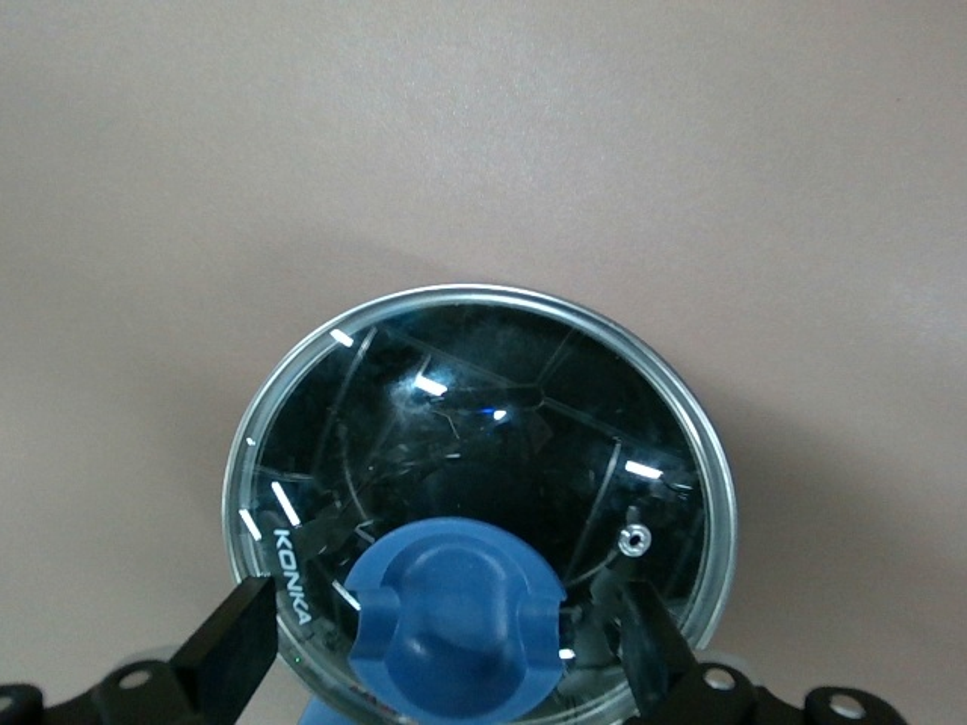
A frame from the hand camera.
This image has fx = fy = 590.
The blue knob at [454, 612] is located 7 millimeters from the end effector's fingertips.
